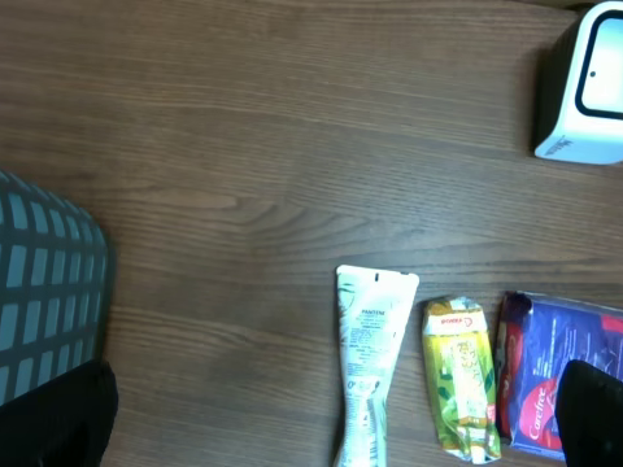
**Question:** How much further along its pointing direction must the tool tip go to reach the level of the yellow-green packet at <456, 343> (millimetres)? No need to be exact. Just the number.
**Answer:** 216

**Question:** What side-to-side motion aligns the claw with the yellow-green packet at <456, 343> (millimetres)? No need to be exact. Just the number. Use signs: + is right.
**Answer:** 109

**Question:** I need to center on the purple packet at <557, 331>. Shift left or right?
**Answer:** right

**Question:** how far do the fingers have to go forward to get to the purple packet at <557, 331>
(in millimetres) No need to be exact. Just the number.
**Answer:** 210

